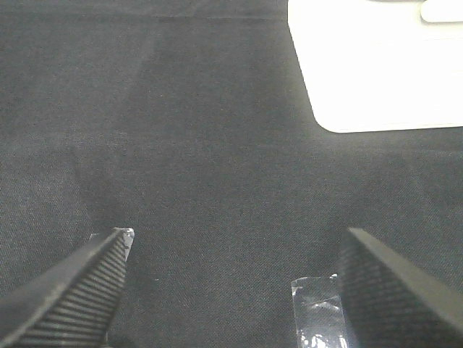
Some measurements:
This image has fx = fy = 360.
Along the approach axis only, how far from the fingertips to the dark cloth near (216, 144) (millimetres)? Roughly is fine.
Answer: 348
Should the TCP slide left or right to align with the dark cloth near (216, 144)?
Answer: left
